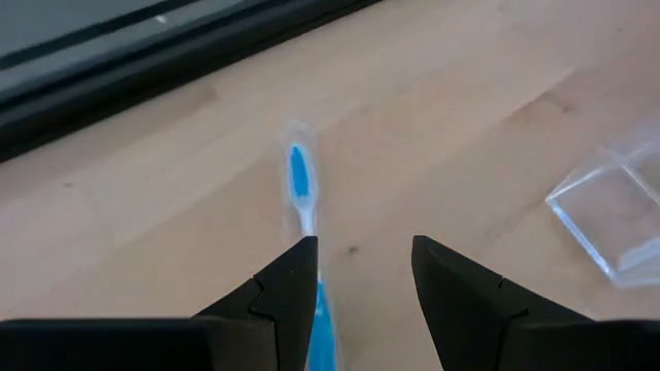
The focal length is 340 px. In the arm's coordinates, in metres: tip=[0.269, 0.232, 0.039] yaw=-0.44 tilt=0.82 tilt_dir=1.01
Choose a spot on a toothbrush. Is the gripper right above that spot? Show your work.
Toothbrush: pixel (300, 206)
Spot straight below the gripper: (345, 271)
Gap right in the picture ≈ -0.020 m
Gap up in the picture ≈ 0.029 m
Picture right, in the arm's axes = (cos(yaw), sin(yaw)) = (cos(-0.44), sin(-0.44)) = (0.905, -0.426)
Picture up, in the arm's axes = (-sin(yaw), cos(yaw)) = (0.426, 0.905)
Move = gap right × picture right + gap up × picture up = -0.020 × (0.905, -0.426) + 0.029 × (0.426, 0.905) = (-0.006, 0.035) m
Target = tip + move = (0.269, 0.232) + (-0.006, 0.035) = (0.263, 0.267) m
Distance to move = √((-0.006)² + 0.035²) = 0.036 m
Lined up (within 0.02 m)? 0.036 ≥ 0.02, so no
